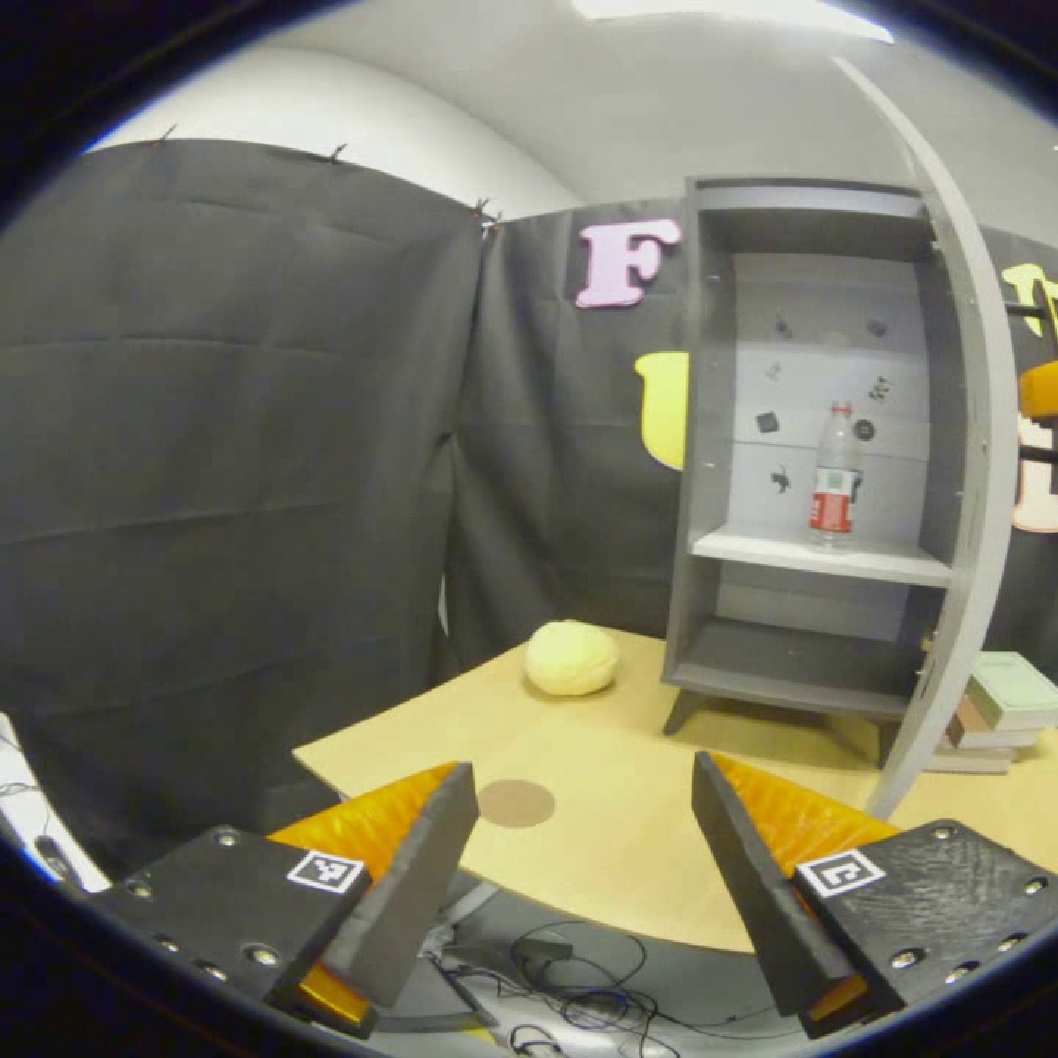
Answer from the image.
- To touch the bottle located at (839, 450) and then the yellowish round bun, should the gripper travel to the left or right?
- left
- If objects were handed over in order from the top of the image to the bottom, which of the bottle located at (839, 450) or the yellowish round bun would be handed over first?
- the bottle
- If a finger tracing straight across the picture must touch the bottle located at (839, 450) before the yellowish round bun, does it start from the right or left?
- right
- If the image is revealed gradually from the bottom up, which of the bottle located at (839, 450) or the yellowish round bun appears first?
- the yellowish round bun
